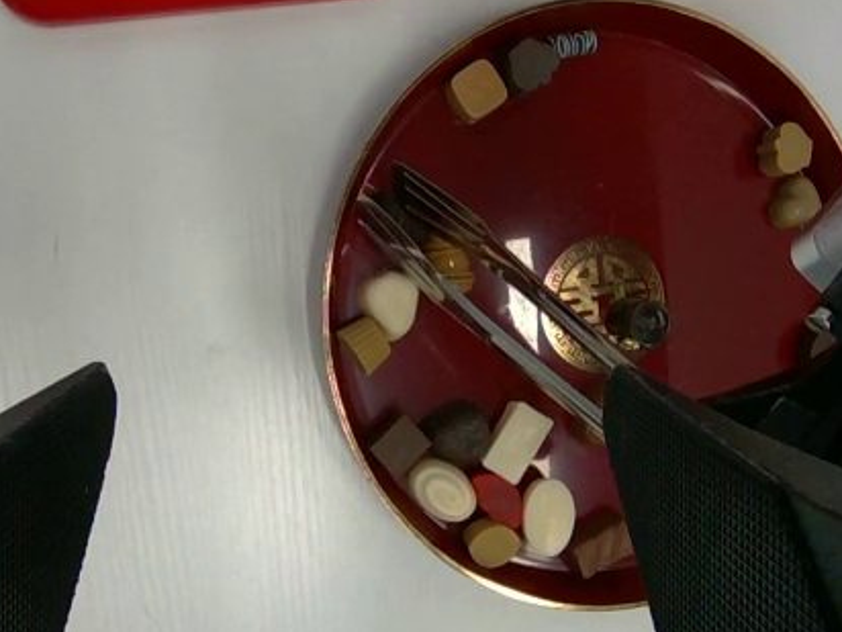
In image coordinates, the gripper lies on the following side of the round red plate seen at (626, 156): left.
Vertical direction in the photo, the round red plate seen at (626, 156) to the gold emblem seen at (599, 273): down.
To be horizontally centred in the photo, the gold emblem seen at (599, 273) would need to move left.
